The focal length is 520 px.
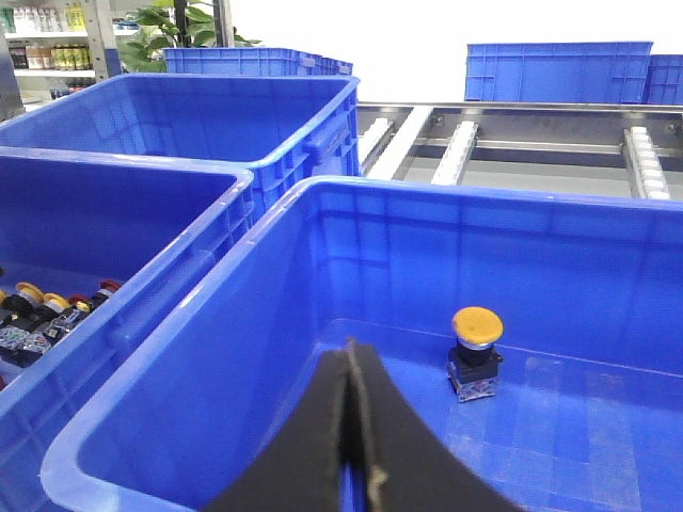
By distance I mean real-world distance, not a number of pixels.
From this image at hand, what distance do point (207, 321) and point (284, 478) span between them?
271 mm

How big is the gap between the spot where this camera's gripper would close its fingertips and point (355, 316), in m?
0.403

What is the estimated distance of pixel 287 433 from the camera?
3.17 inches

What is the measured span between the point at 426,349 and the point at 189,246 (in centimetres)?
23.2

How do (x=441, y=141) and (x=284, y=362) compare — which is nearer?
(x=284, y=362)

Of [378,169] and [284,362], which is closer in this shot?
[284,362]

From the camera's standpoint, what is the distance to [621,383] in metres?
0.431

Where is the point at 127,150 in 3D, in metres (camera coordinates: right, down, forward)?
(-0.356, -0.154, 0.860)

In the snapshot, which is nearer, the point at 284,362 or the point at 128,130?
the point at 284,362

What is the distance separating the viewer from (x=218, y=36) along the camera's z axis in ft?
6.458

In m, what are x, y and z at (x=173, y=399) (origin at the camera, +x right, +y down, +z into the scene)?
(-0.099, 0.088, 0.302)

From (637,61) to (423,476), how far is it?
1229 millimetres

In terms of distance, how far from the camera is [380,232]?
18.00 inches

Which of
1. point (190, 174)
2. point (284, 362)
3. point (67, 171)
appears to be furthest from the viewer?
point (67, 171)

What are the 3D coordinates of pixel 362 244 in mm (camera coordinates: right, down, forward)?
(15, 0, 471)

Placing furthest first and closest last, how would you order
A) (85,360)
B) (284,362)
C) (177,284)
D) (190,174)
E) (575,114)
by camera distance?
(575,114), (190,174), (284,362), (177,284), (85,360)

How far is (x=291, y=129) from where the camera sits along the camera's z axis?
0.785 metres

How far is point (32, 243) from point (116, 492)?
51.6 cm

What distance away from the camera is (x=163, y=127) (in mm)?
867

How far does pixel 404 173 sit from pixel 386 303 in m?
0.402

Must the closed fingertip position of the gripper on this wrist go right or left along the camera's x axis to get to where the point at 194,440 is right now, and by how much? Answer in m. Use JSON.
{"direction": "left", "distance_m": 0.093}

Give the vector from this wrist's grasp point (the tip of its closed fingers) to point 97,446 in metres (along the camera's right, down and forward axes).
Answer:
(-0.118, 0.063, 0.132)

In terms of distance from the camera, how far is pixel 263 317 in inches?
15.53

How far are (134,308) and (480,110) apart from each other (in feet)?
2.704

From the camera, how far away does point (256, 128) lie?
805 mm

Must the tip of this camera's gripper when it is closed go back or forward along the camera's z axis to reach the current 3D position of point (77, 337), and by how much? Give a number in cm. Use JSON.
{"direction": "forward", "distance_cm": 19.4}

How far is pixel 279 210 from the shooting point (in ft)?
1.353
